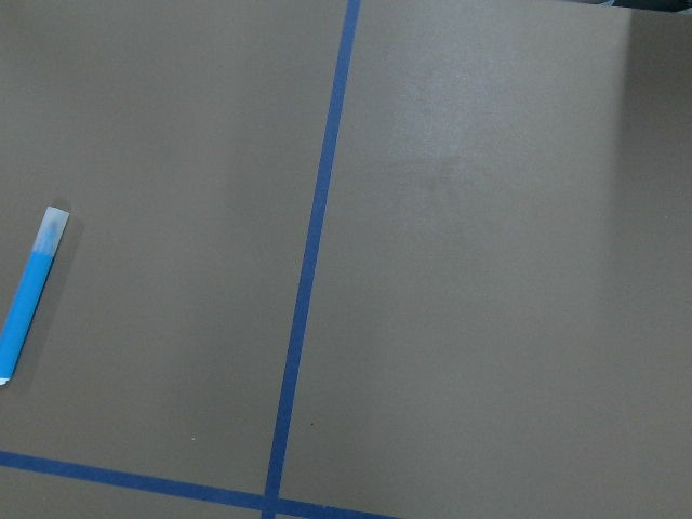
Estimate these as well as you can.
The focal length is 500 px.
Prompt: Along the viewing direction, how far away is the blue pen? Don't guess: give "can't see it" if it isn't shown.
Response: Approx. 36.4 centimetres.

